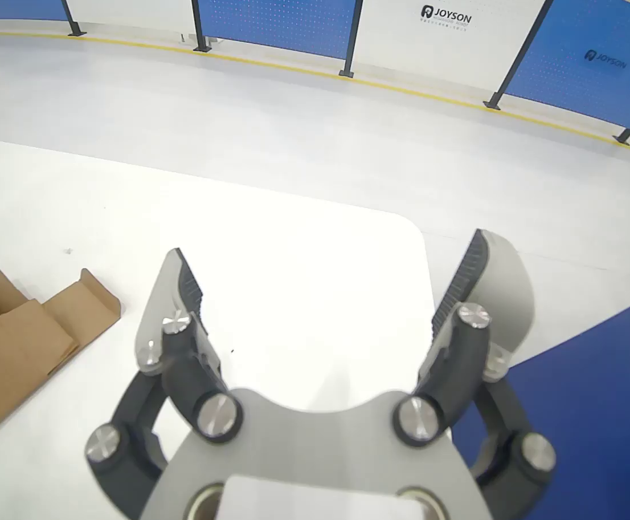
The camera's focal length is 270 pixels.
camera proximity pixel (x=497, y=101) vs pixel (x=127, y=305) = pixel (x=127, y=305)
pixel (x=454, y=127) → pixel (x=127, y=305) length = 2.57 m
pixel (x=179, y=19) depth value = 2.30 m
